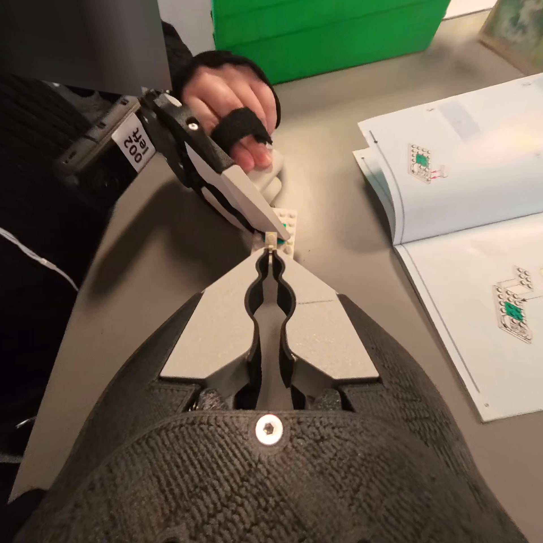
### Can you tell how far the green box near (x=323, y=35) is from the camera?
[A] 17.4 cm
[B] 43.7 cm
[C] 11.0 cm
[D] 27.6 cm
[D] 27.6 cm

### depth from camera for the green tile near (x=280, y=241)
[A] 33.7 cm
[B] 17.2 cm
[B] 17.2 cm

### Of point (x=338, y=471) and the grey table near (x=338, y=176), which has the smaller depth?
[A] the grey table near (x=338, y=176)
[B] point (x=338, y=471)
[B] point (x=338, y=471)

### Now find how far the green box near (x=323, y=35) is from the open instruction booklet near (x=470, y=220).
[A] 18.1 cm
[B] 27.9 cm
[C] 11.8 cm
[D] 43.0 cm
[B] 27.9 cm

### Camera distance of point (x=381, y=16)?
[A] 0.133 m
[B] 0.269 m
[B] 0.269 m

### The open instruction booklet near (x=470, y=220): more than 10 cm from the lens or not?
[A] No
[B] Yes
[B] Yes

